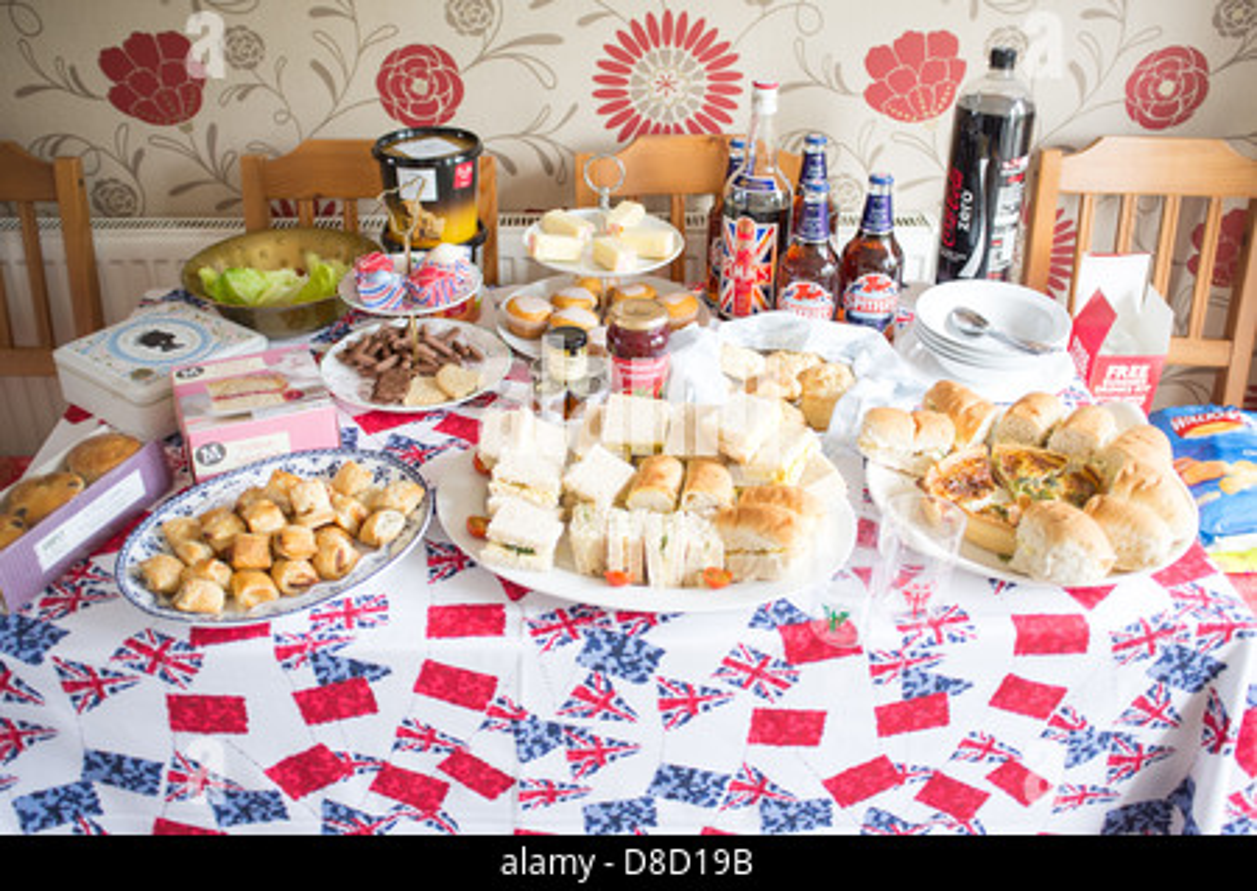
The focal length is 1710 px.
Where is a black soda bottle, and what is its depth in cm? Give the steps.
Position in the image: (987, 174)
Edge pixels: (970, 277), (1006, 48)
Size in the image = √((1006 - 970)² + (277 - 48)²) = 232 px
Actual size ≈ 30.2 cm
Depth = focal length × actual size / size in the image = 1710 × 30.2 / 232 = 222.6 cm
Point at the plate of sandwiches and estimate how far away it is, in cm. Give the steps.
Position in the image: (649, 506)
Edge pixels: (437, 495), (850, 512)
Size in the image = √((850 - 437)² + (512 - 495)²) = 413 px
Actual size ≈ 44.0 cm
Depth = focal length × actual size / size in the image = 1710 × 44.0 / 413 = 182.2 cm
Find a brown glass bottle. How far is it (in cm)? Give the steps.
Position in the image: (872, 263)
Edge pixels: (867, 325), (881, 174)
Size in the image = √((881 - 867)² + (325 - 174)²) = 152 px
Actual size ≈ 19.2 cm
Depth = focal length × actual size / size in the image = 1710 × 19.2 / 152 = 216.0 cm
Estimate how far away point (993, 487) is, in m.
1.876
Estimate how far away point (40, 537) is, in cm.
176.4
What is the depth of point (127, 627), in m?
1.751
